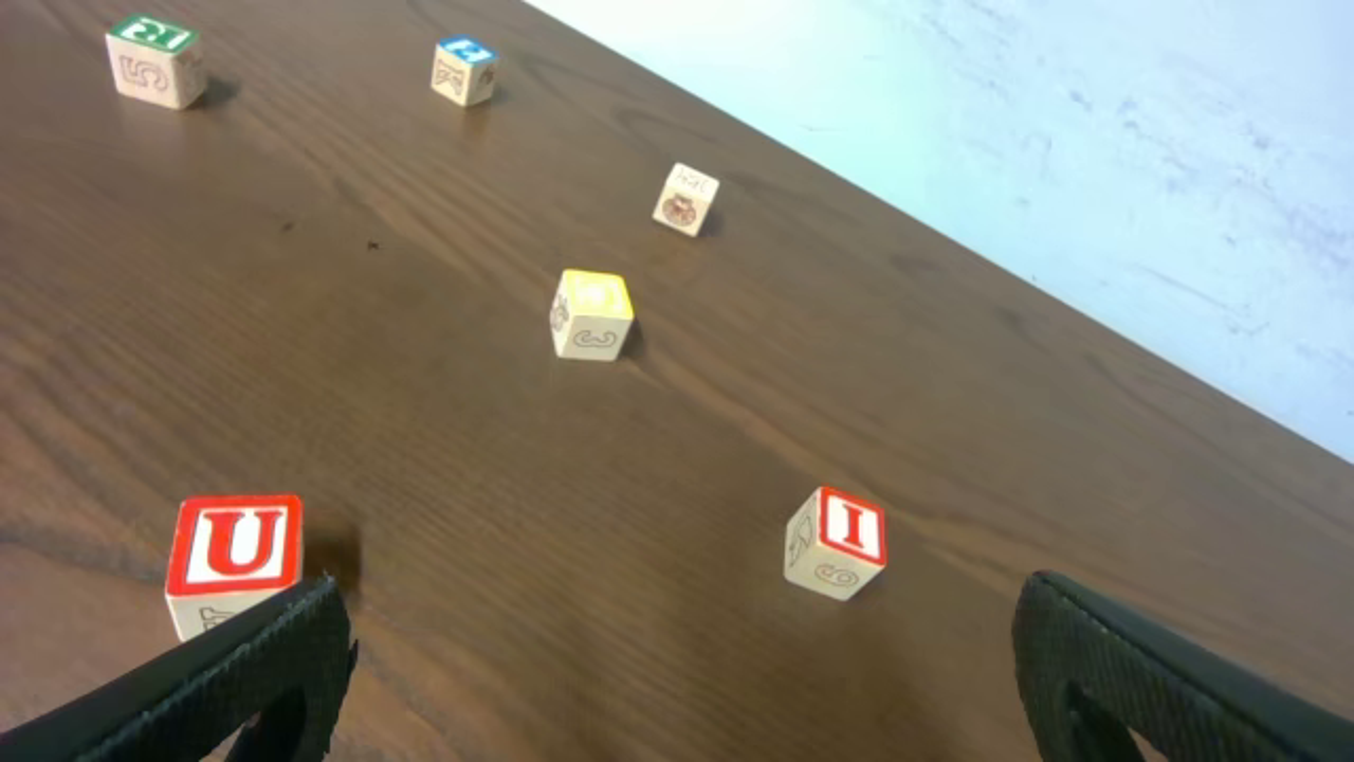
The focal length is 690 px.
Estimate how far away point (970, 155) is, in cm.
55.8
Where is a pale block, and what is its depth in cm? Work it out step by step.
Position in the image: (688, 189)
Opposite edges: (673, 228), (698, 172)
Apparent size = √((698 - 673)² + (228 - 172)²) = 61 px
Actual size ≈ 3.8 cm
Depth = focal length × actual size / apparent size = 690 × 3.8 / 61 = 43.0 cm
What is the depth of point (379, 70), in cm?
44.4
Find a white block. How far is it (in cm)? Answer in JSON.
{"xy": [153, 45], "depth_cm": 32.8}
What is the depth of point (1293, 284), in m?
0.520
